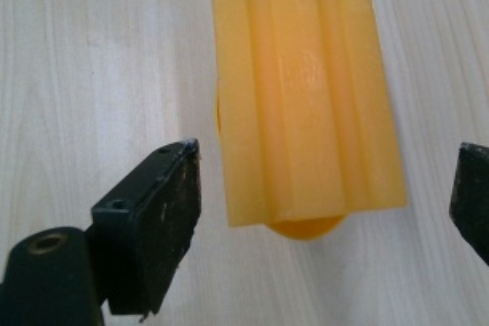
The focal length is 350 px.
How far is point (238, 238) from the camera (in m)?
0.212
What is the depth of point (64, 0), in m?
0.232
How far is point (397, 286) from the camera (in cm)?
21.5
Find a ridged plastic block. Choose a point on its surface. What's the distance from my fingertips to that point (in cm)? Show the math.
Where the fingertips would meet: pixel (319, 154), depth ≈ 11.2 cm
Ridged plastic block: pixel (304, 93), depth ≈ 14.2 cm
Ahead = object depth - fingertip depth = 14.2 - 11.2 = 3.0 cm
Right of the fingertips ≈ -0.4 cm
Down from the fingertips ≈ -2.3 cm
Straight-line distance = √(ahead² + right² + down²) = √(3.0² + (-0.4)² + (-2.3)²) = 3.8 cm
